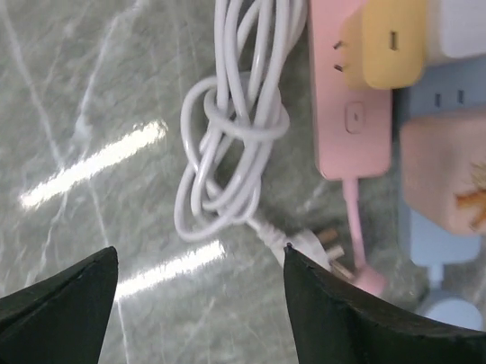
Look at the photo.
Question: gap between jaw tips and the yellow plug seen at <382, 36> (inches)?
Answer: about 5.3 in

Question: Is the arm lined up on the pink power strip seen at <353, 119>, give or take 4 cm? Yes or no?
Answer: no

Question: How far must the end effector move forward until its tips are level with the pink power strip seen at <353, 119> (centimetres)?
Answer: about 10.1 cm

